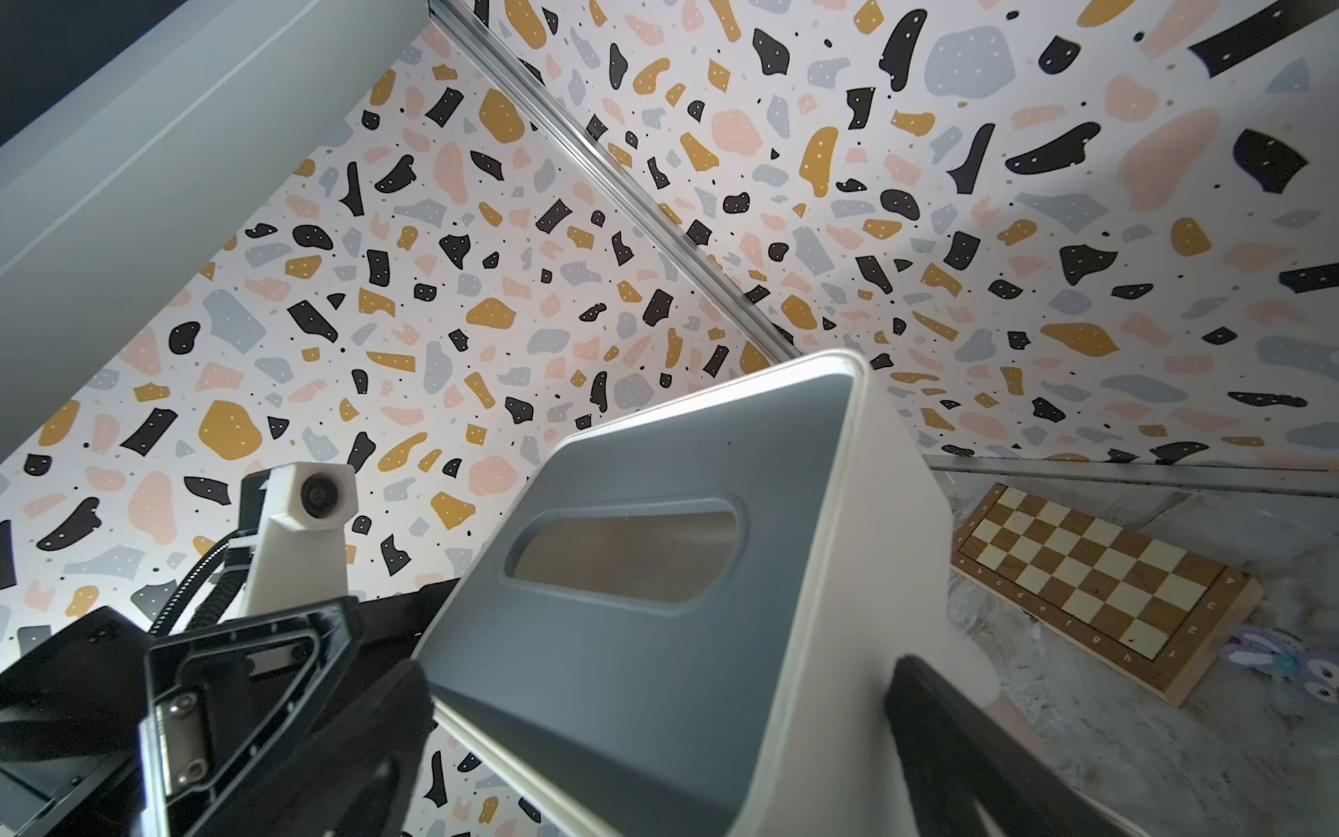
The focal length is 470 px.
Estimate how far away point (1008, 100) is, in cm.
36.0
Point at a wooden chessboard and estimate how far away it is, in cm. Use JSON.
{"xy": [1132, 597], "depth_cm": 44.2}
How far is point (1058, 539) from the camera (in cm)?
52.0
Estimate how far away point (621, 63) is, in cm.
53.9
